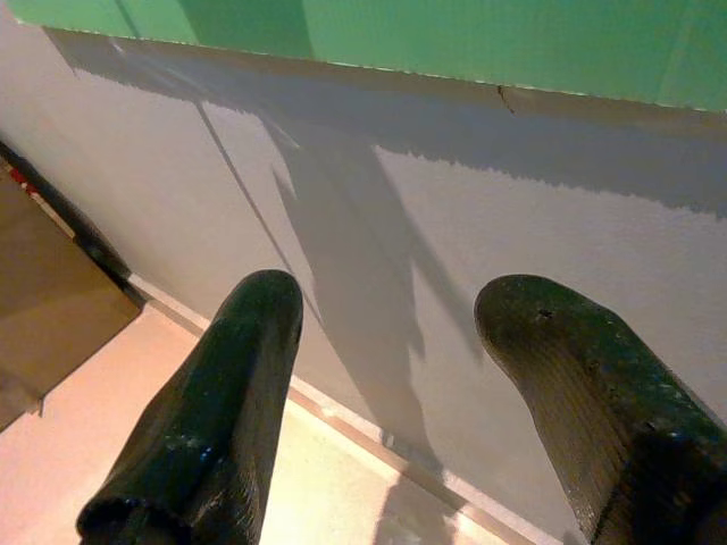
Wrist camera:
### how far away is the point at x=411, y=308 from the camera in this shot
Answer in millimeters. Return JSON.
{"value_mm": 310}

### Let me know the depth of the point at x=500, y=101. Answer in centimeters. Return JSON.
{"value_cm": 15.0}

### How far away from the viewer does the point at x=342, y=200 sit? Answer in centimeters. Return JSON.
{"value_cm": 26.5}

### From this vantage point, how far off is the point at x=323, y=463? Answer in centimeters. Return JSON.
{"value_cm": 76.5}

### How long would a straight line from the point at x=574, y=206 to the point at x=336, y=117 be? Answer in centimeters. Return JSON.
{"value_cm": 11.0}

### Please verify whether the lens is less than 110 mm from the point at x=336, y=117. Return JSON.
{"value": false}

